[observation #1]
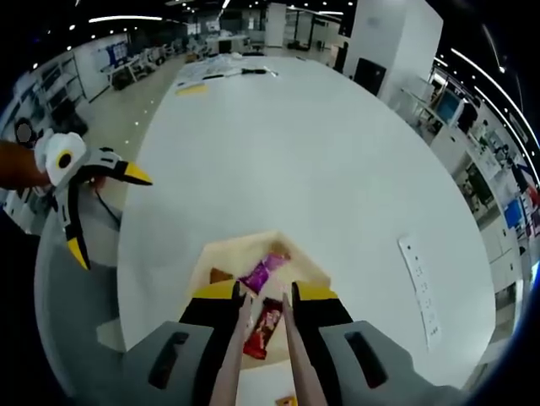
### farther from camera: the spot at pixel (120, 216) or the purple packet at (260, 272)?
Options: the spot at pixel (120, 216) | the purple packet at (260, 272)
the spot at pixel (120, 216)

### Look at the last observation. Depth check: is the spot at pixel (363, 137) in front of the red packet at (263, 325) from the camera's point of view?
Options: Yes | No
No

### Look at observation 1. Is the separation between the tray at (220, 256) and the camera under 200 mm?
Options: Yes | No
No

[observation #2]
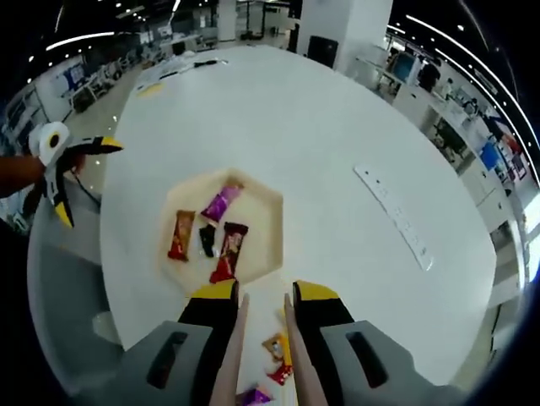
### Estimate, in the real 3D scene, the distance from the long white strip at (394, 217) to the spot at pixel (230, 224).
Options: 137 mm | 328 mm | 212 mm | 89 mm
328 mm

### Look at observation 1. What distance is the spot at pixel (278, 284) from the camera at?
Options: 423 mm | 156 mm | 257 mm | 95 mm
257 mm

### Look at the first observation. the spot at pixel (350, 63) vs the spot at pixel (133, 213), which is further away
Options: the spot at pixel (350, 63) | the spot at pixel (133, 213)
the spot at pixel (350, 63)

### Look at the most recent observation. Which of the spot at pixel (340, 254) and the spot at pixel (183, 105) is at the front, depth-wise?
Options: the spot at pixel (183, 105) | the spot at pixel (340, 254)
the spot at pixel (340, 254)

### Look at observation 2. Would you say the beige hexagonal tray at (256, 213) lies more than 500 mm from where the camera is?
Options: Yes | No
No

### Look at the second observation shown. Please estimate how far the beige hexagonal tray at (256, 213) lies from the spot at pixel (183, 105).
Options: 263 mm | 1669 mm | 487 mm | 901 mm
487 mm

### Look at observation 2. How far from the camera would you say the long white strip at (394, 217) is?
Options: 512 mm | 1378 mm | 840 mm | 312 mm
312 mm

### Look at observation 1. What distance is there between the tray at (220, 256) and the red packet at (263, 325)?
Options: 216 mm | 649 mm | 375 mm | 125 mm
125 mm

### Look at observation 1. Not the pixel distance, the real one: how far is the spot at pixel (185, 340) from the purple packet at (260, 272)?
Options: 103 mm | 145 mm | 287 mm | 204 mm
204 mm

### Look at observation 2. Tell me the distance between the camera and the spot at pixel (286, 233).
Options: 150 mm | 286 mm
286 mm

